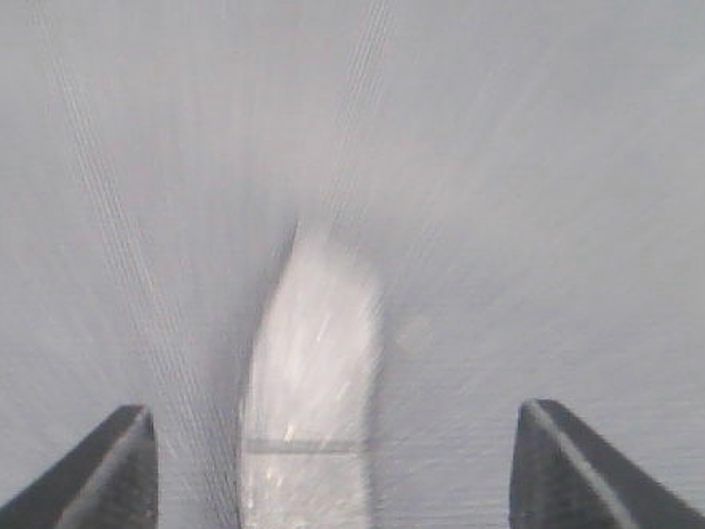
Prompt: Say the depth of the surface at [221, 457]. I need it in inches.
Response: Approx. 9.5 inches

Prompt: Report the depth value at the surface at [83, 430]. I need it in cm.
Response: Approx. 23.9 centimeters

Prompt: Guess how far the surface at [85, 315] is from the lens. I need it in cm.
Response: Approx. 24.7 centimeters

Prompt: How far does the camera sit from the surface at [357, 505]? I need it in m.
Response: Approx. 0.238 meters

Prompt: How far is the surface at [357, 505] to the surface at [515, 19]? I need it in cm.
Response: Approx. 18.0 centimeters

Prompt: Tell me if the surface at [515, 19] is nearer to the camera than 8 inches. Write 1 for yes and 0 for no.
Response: 0

